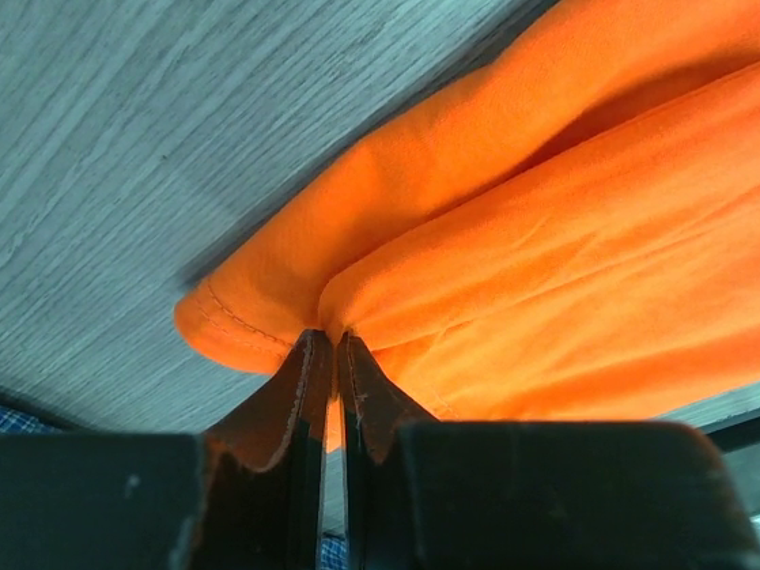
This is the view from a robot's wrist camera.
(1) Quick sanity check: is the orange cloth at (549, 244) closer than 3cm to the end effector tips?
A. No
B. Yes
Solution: A.
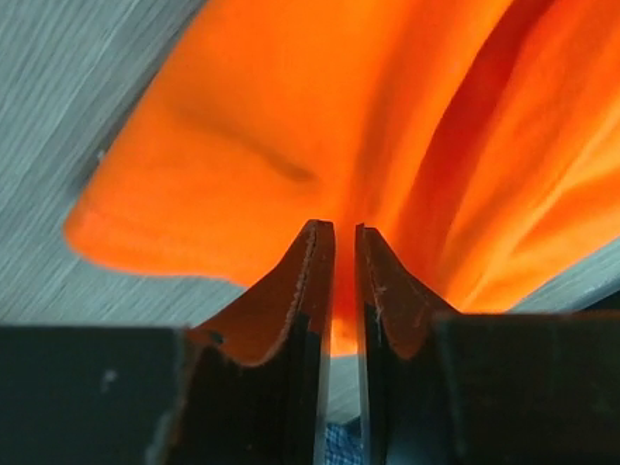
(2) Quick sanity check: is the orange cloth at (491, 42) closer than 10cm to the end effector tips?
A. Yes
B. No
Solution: A.
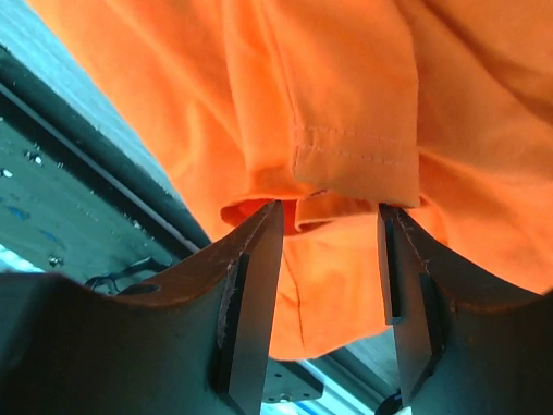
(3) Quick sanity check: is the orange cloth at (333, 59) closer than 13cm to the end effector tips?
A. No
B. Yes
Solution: B.
